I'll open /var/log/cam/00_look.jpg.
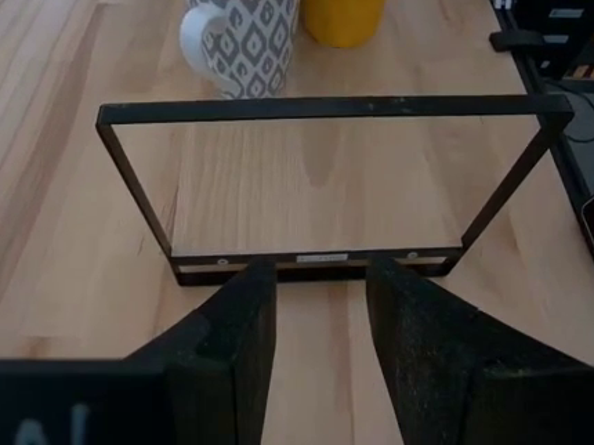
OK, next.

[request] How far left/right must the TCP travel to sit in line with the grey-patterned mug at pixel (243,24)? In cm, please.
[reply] left by 4.1
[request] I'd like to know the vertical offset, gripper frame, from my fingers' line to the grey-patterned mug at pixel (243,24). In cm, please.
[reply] up by 6.4
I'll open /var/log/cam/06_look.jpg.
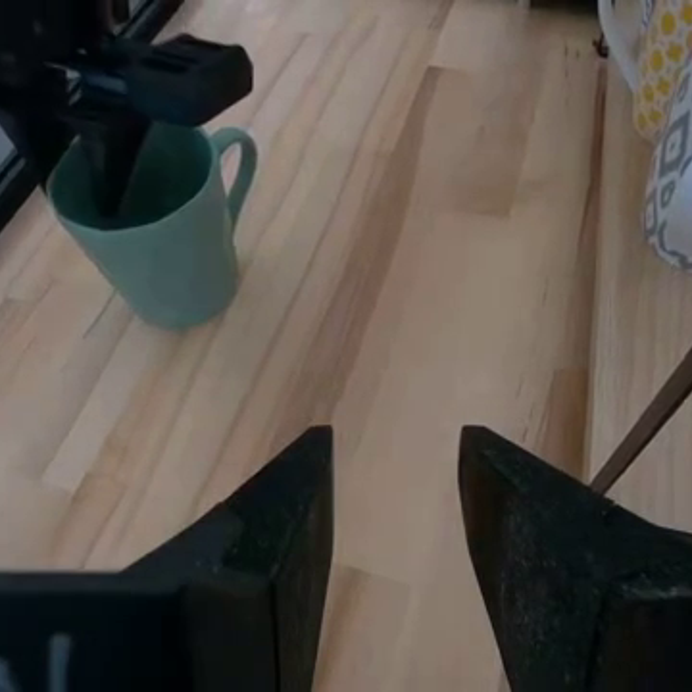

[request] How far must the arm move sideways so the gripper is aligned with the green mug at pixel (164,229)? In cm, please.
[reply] left by 10.1
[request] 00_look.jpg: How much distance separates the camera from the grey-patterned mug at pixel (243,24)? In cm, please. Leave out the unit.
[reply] 30.1
